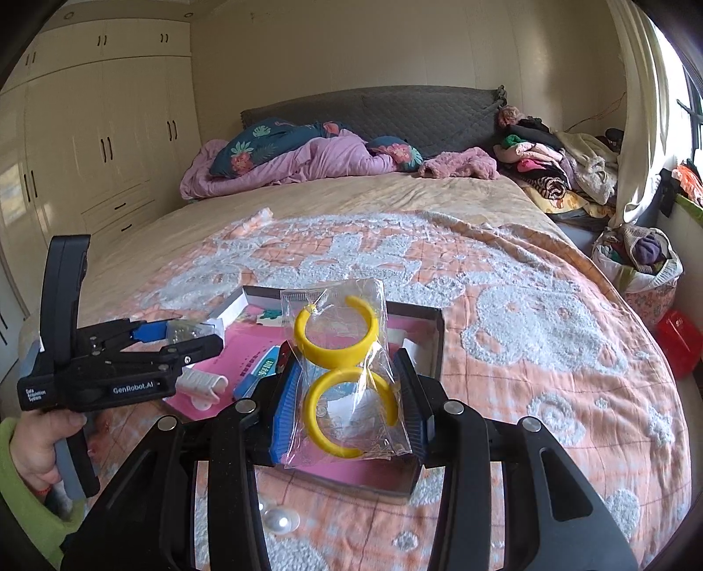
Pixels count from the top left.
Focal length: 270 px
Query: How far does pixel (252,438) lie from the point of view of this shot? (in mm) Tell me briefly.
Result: Seen from the camera, pixel (252,438) lies at a depth of 68 mm.
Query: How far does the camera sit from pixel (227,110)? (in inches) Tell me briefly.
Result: Measured from the camera, pixel (227,110) is 80.5 in away.
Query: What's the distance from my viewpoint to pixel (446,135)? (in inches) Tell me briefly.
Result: From where the picture was taken, pixel (446,135) is about 62.0 in away.
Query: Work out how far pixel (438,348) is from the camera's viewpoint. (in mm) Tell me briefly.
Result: Seen from the camera, pixel (438,348) lies at a depth of 272 mm.
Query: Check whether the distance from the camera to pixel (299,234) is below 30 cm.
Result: No.
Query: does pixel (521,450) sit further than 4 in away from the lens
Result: No.
